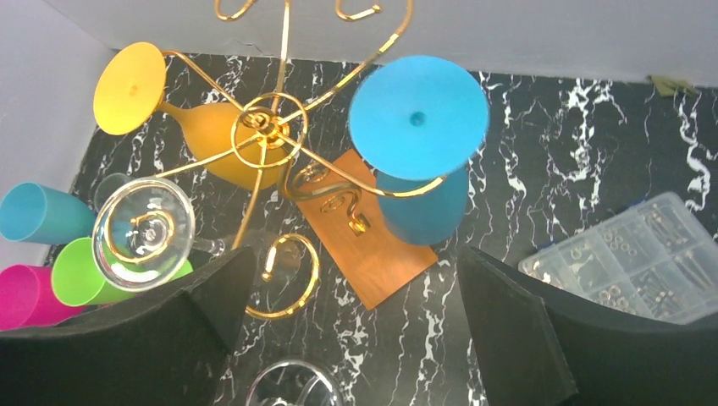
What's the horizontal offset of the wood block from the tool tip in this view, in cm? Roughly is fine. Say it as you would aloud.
Three centimetres right
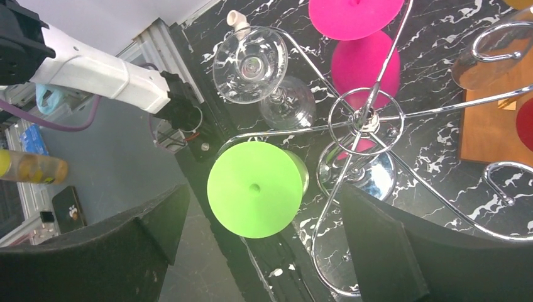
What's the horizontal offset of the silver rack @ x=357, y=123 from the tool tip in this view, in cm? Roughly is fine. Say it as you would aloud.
Seven centimetres right
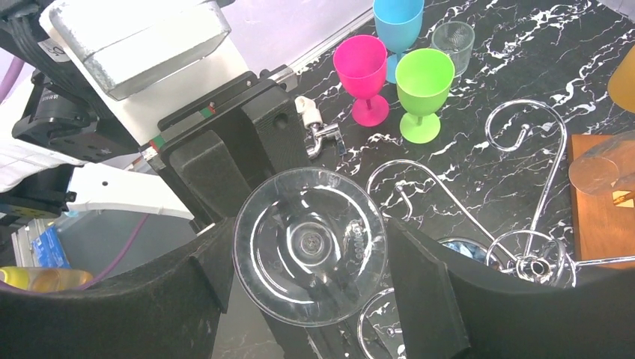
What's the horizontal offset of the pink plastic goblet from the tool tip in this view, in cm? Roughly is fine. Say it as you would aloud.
Eight centimetres right
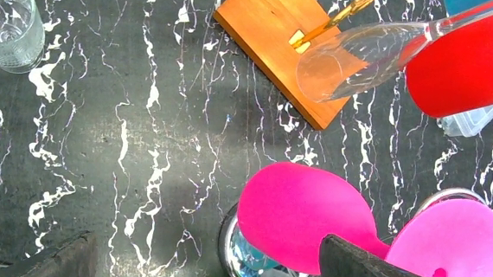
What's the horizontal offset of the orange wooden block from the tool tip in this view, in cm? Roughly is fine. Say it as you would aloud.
Eight centimetres right
